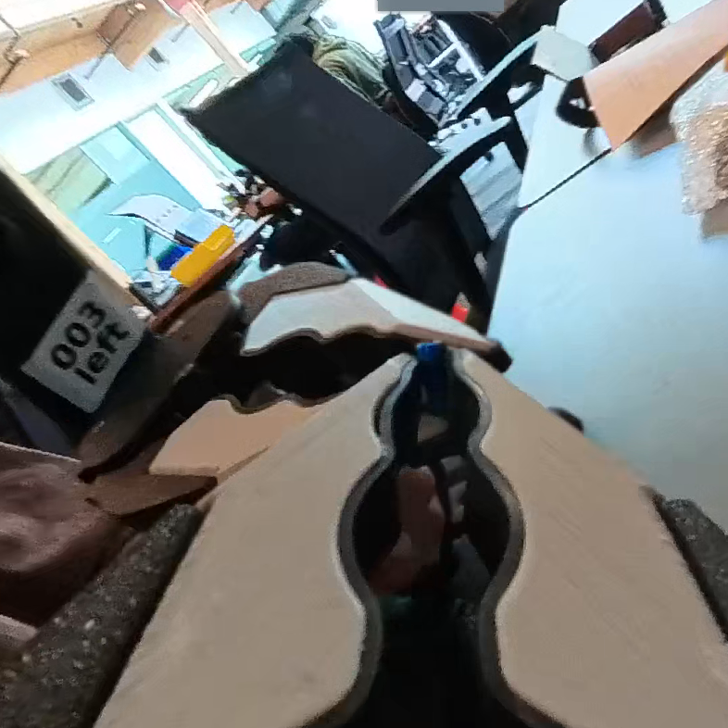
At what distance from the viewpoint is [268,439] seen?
0.572 ft

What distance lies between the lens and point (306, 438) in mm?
108

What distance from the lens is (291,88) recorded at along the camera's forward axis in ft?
4.76

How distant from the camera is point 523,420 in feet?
0.36

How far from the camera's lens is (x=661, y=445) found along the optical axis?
28.6 centimetres

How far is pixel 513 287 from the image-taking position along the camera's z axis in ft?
1.80

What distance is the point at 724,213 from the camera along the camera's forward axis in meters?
0.40
